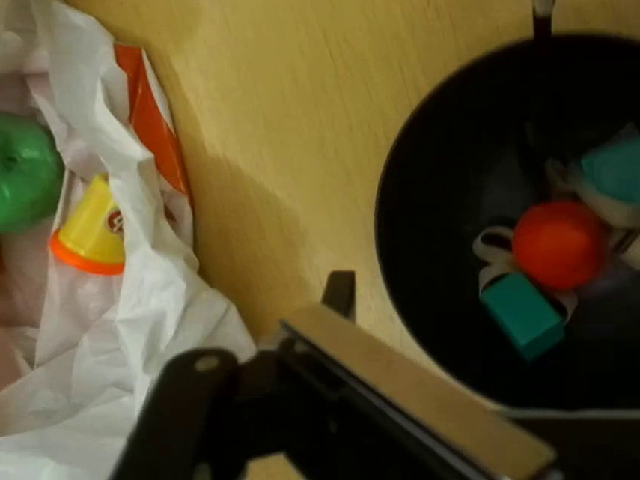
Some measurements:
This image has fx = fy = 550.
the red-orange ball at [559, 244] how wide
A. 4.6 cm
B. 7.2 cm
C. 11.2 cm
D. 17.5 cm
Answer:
A. 4.6 cm
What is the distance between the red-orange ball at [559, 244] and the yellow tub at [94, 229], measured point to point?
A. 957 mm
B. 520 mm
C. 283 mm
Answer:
C. 283 mm
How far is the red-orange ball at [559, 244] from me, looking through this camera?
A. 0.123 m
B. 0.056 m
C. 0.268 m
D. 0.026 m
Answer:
C. 0.268 m
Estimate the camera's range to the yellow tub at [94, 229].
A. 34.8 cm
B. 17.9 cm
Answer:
A. 34.8 cm
